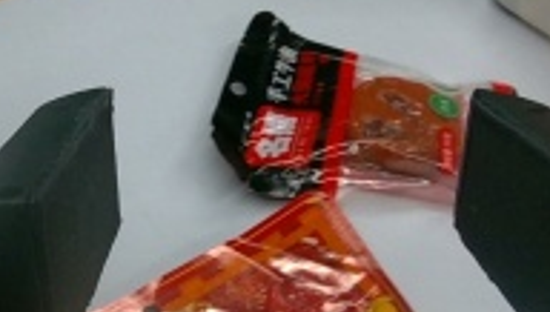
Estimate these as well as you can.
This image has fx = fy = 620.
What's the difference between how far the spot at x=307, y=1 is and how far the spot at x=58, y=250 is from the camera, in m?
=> 0.324 m
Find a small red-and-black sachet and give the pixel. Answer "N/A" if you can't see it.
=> x=339, y=124
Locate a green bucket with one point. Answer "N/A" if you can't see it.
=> N/A
